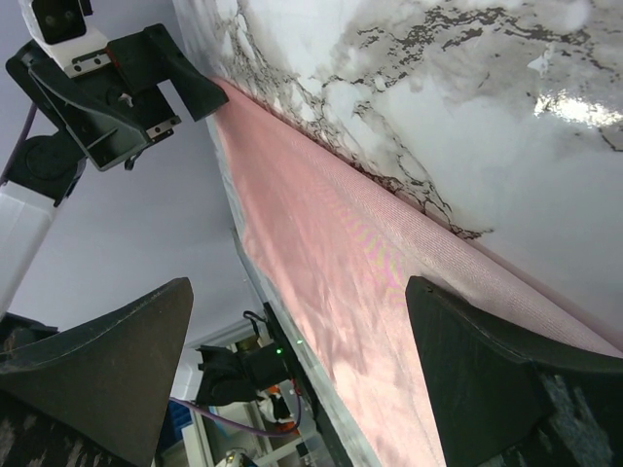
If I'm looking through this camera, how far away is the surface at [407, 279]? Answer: roughly 15.5 cm
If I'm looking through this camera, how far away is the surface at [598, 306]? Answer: roughly 8.1 cm
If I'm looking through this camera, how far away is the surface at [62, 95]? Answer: roughly 31.7 cm
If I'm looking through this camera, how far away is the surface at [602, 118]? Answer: roughly 6.8 cm
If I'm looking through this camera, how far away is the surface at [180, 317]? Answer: roughly 13.6 cm
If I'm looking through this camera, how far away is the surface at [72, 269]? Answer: roughly 67.4 cm
